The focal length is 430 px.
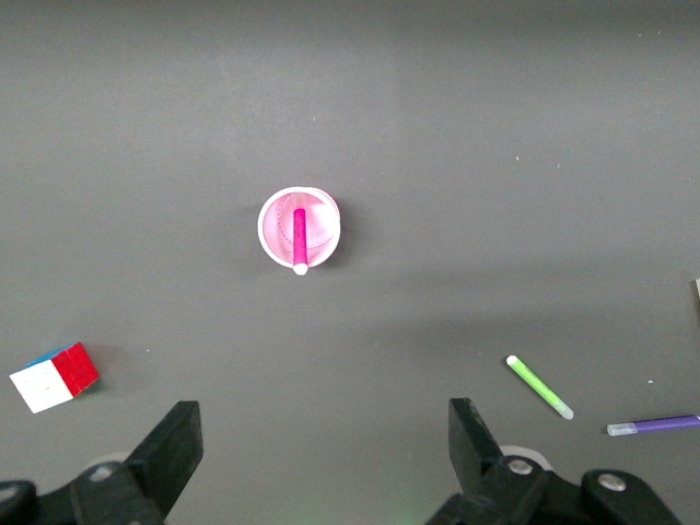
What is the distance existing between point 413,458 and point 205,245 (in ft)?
1.431

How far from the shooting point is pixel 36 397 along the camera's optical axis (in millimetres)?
550

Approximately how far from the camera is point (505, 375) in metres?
0.607

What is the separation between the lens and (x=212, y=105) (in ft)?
1.739

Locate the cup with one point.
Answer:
[324,216]

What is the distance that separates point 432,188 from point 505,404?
33.2 cm

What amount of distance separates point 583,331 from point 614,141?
0.848 feet

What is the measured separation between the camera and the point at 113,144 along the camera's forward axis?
54.0cm

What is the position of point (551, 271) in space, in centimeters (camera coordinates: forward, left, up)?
(57.5, -27.0, -0.6)

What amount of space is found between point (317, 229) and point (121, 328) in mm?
313

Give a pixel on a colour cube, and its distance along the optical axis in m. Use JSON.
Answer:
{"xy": [55, 376], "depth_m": 0.545}

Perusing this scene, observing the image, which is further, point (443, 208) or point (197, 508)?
point (197, 508)

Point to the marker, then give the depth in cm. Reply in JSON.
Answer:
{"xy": [299, 240], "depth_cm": 46.6}

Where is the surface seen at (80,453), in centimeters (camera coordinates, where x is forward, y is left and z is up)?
(63.6, 41.4, -28.2)

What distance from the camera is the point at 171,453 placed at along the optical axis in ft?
0.414

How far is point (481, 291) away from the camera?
1.907 feet

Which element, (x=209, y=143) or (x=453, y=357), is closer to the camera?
(x=209, y=143)

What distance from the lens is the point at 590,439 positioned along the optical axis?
0.630 metres

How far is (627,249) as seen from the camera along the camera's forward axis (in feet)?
1.867
